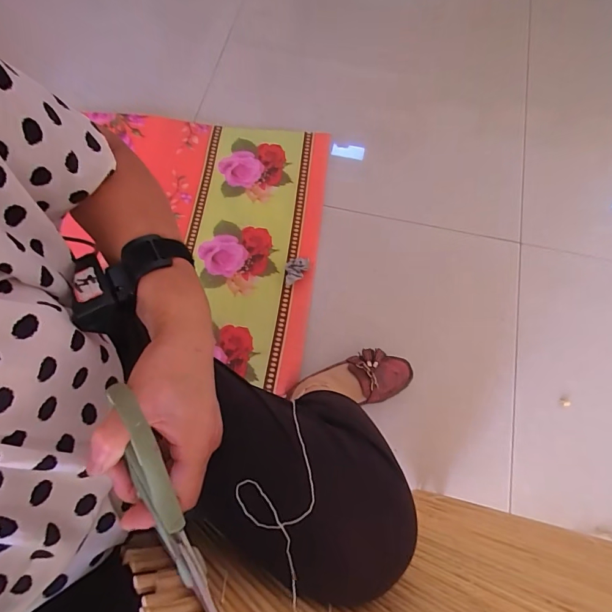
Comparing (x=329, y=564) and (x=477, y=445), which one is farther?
(x=477, y=445)

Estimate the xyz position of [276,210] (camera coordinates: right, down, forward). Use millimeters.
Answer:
(-66, -217, 891)

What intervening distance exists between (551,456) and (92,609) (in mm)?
763

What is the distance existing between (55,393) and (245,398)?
149mm

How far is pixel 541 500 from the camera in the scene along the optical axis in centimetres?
70.4

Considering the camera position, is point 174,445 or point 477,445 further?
point 477,445

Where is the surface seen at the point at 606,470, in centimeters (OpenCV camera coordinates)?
(55.4, 30.4, 72.5)

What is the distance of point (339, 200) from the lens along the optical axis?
92.0 centimetres

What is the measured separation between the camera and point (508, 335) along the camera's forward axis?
31.56 inches

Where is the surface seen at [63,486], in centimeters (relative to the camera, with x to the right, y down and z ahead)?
(-17.7, 13.2, 28.7)

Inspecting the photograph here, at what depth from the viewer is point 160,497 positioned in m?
0.219

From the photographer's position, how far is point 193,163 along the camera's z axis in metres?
0.925

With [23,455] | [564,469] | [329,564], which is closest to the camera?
[23,455]

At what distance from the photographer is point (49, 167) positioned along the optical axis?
0.962ft

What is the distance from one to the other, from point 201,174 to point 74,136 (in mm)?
638

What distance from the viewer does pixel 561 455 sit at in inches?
29.10

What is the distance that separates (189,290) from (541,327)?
29.74 inches

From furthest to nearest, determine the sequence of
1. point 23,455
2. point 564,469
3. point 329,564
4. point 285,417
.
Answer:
point 564,469
point 285,417
point 329,564
point 23,455

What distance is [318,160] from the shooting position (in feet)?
3.067

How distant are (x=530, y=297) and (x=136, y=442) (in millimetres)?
813

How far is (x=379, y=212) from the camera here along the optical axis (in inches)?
36.20

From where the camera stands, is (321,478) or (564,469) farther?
(564,469)

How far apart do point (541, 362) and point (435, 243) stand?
32.4 centimetres
